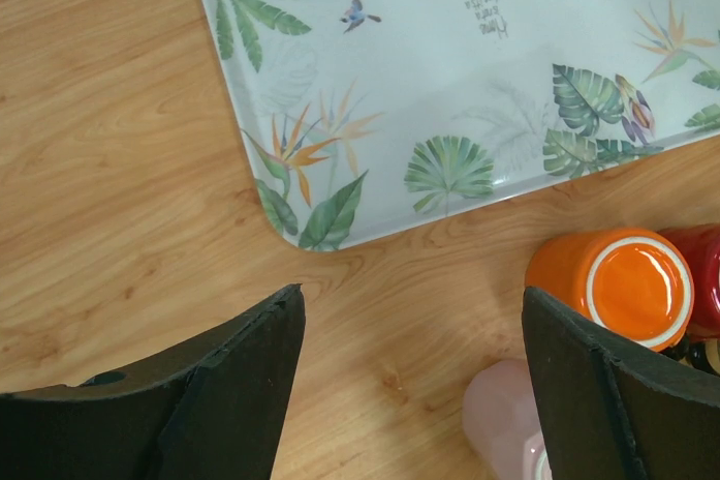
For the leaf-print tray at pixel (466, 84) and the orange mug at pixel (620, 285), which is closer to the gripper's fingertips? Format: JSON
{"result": "orange mug"}
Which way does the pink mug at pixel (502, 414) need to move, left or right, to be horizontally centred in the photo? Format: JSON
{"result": "left"}
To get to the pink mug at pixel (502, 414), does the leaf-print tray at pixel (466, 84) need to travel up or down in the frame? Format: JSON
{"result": "down"}
